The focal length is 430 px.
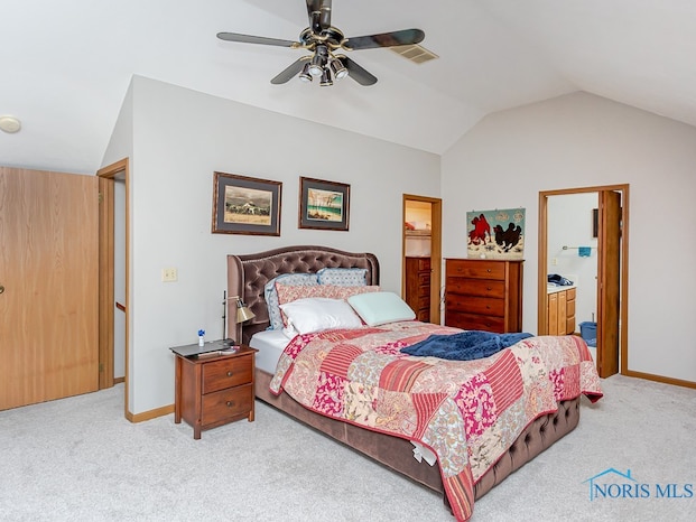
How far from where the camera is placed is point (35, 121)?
343 centimetres

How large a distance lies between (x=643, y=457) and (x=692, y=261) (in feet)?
7.95

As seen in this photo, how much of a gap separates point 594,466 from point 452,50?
3.44 metres

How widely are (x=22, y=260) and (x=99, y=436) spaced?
5.64 feet

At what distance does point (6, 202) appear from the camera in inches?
143

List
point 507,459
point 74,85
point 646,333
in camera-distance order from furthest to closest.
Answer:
point 646,333
point 74,85
point 507,459

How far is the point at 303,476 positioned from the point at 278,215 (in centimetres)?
248

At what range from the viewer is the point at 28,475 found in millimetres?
2625

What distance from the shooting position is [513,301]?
532cm

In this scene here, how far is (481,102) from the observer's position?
531 cm

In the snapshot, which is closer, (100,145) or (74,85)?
(74,85)

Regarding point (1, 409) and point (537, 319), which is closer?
point (1, 409)

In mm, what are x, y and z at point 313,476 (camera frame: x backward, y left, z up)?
(-2643, 213, -1324)

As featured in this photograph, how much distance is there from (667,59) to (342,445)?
131 inches

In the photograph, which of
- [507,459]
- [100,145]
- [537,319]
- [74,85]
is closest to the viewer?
[507,459]

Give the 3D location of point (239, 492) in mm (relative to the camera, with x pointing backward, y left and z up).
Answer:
(-2473, 624, -1328)

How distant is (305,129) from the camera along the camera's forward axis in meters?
4.54

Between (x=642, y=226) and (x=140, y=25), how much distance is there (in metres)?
5.03

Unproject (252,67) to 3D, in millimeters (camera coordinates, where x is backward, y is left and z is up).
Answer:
(-3726, 824, 1672)

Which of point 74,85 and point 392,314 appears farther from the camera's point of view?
point 392,314

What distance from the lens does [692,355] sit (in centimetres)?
431

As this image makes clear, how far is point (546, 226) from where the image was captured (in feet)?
17.7

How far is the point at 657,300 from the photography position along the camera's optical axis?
4.51m
